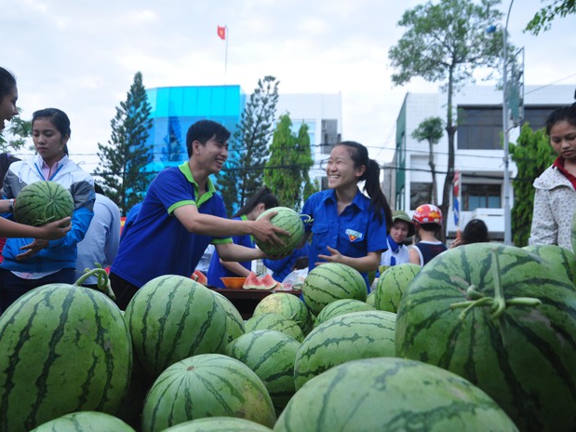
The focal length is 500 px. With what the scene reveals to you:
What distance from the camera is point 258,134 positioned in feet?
102

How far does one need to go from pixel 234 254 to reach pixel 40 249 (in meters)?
1.46

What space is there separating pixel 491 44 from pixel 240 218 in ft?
81.6

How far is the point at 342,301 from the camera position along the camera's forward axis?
2355 millimetres

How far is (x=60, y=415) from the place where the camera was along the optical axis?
1089mm

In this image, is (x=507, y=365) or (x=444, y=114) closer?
(x=507, y=365)

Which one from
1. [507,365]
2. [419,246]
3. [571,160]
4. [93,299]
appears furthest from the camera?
[419,246]

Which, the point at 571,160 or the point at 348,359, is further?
the point at 571,160

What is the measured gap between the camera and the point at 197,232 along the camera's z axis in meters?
3.58

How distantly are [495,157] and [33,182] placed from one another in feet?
116

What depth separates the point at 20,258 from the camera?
3518mm

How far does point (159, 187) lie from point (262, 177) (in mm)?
28836

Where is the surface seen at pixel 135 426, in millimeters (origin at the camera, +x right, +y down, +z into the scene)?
(-423, 584, 1388)

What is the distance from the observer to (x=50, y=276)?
3713mm

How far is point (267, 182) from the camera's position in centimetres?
3248

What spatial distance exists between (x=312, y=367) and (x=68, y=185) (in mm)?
3258

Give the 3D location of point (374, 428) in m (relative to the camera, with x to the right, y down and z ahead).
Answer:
(0.11, 0.28, 0.66)

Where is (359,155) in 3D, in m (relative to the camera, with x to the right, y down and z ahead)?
(0.59, -0.50, 4.19)

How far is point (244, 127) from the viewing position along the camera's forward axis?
31.1m

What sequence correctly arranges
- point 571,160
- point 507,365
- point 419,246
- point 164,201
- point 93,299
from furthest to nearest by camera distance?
point 419,246
point 164,201
point 571,160
point 93,299
point 507,365

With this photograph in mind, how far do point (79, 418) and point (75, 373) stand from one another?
159 mm

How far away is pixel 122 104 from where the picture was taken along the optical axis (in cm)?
2981

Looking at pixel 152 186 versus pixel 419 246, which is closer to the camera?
pixel 152 186
